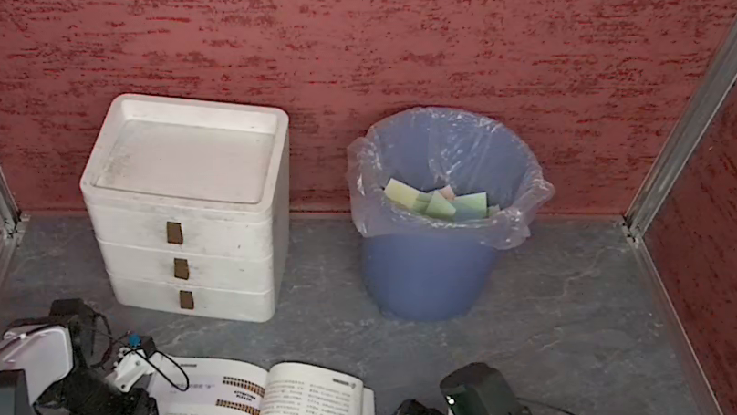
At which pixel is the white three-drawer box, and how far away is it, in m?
(188, 202), 0.907 m
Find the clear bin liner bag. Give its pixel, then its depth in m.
(416, 149), 1.006 m
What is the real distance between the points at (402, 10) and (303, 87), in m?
0.190
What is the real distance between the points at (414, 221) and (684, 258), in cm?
59.6
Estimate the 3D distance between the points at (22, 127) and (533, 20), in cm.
83.0
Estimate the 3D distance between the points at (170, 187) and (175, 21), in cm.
24.5
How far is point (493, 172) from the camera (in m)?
0.990
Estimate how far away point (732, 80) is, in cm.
101.2
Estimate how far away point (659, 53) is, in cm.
100.8
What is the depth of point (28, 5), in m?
0.953
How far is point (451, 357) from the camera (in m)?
1.044
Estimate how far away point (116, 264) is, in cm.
100.1
